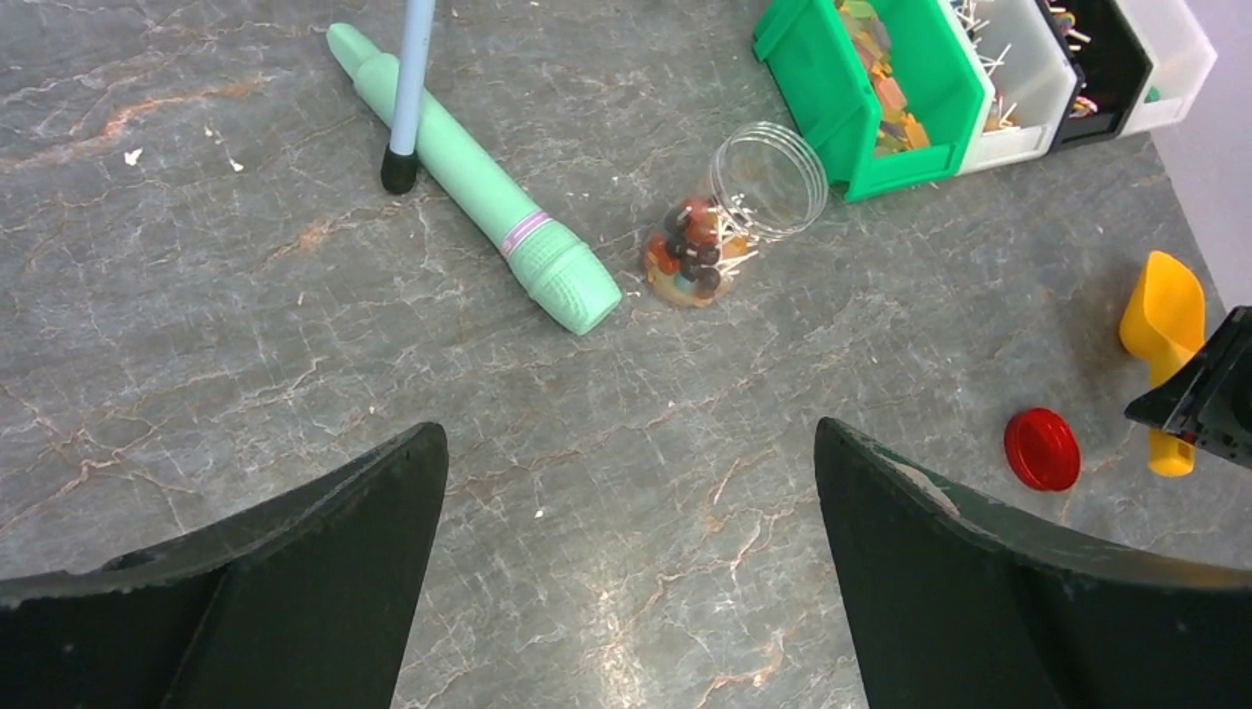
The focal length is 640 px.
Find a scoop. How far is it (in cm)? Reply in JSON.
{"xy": [1162, 321], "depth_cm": 53.7}
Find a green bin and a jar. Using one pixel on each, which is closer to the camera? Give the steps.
Green bin: pixel (806, 50), depth ≈ 46.9 cm
Jar: pixel (753, 203), depth ≈ 32.8 cm
Compare the depths: 32.8 < 46.9
Answer: jar
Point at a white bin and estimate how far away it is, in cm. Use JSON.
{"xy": [1171, 36], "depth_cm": 64.6}
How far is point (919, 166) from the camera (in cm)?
49.1
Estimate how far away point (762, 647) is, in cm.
37.7
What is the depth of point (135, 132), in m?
0.339
